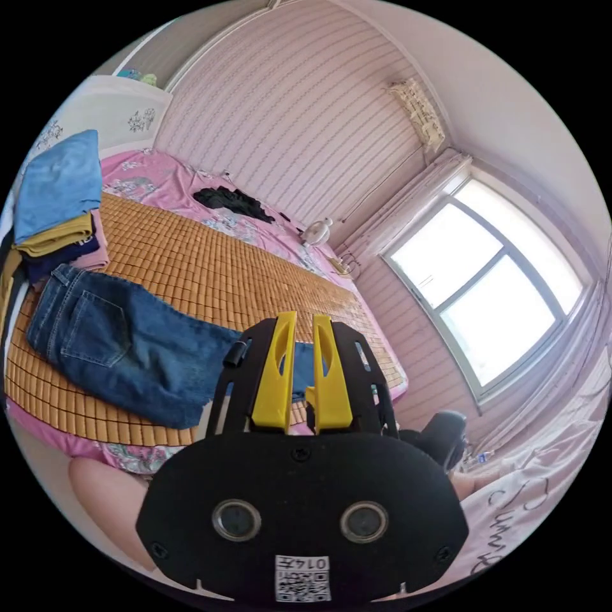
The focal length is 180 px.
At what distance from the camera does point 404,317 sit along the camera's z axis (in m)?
2.12

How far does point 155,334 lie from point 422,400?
97.33 inches

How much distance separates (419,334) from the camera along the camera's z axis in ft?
6.43

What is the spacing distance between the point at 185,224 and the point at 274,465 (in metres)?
1.03

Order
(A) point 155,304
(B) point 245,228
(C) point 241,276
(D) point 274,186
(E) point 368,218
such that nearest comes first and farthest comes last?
(A) point 155,304 < (C) point 241,276 < (B) point 245,228 < (D) point 274,186 < (E) point 368,218

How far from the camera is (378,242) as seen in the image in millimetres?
2455

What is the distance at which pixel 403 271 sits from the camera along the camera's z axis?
2406mm

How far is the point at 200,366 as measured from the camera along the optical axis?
41.9 centimetres

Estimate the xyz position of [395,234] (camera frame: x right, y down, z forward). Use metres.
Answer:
(1.306, -1.170, 2.347)

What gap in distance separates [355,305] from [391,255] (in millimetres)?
1532

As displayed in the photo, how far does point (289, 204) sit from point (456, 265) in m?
2.40

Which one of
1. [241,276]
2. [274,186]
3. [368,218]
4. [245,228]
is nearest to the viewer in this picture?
[241,276]

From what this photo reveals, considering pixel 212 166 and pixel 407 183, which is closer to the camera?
pixel 212 166

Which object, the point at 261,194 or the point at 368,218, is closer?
the point at 261,194

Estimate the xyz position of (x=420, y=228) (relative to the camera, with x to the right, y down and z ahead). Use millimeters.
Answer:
(1708, -1279, 2239)

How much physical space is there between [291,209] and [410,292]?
6.328ft

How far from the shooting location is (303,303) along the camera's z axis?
1.02 metres

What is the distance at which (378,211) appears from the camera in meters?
2.43

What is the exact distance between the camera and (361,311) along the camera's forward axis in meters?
1.62

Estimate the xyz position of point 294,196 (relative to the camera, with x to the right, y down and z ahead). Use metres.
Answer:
(-0.177, -1.500, 2.039)

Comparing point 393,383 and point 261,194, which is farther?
point 261,194

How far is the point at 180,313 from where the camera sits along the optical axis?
1.512 ft

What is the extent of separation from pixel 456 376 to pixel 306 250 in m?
2.15
